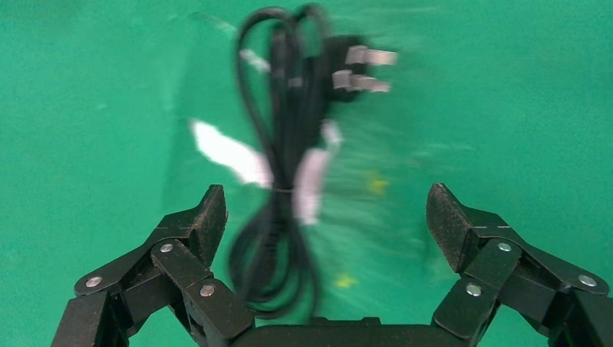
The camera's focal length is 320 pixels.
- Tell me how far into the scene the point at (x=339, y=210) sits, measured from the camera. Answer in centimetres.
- Its depth is about 20.4 cm.
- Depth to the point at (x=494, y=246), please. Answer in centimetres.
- I'd say 10.3 cm.
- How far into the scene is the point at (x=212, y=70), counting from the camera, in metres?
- It's 0.230 m away.
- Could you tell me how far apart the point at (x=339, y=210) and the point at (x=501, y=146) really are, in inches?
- About 4.1 in.
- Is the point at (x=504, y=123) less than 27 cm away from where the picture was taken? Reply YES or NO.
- YES.
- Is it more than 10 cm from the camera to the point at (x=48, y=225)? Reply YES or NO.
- YES.
